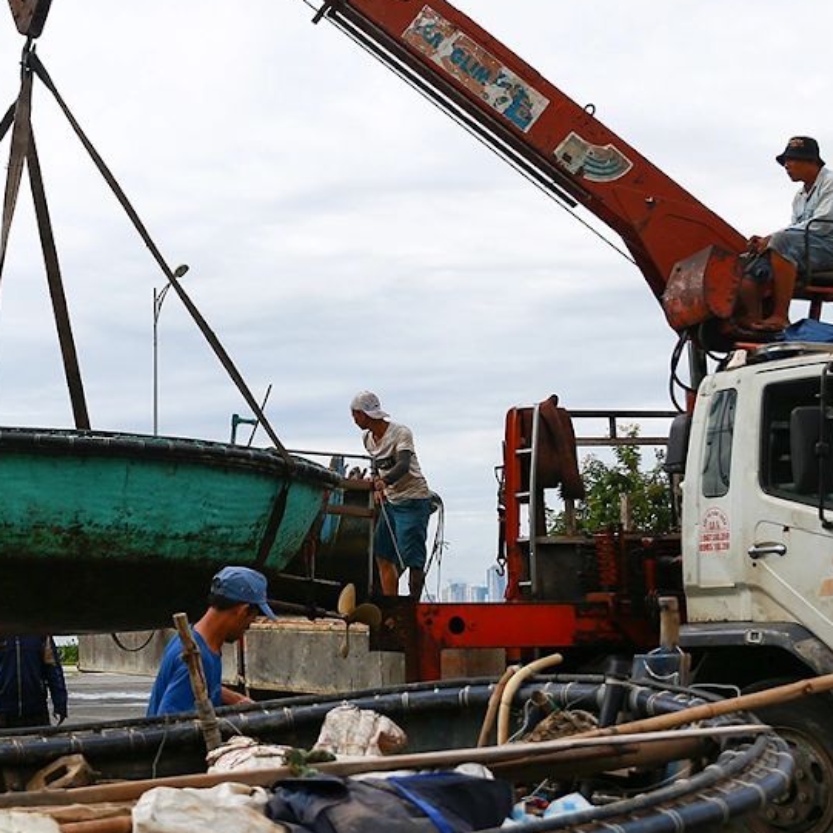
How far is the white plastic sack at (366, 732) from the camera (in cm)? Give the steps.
Endpoints: (322, 722), (406, 745)
Physical span ≈ 27.1 cm
Span in the image = √((406 - 322)² + (745 - 722)²) = 87 px
Focal length ≈ 1670 px
Distance = focal length · physical span / span in the image = 1670 · 27.1 / 87 = 520.2 cm
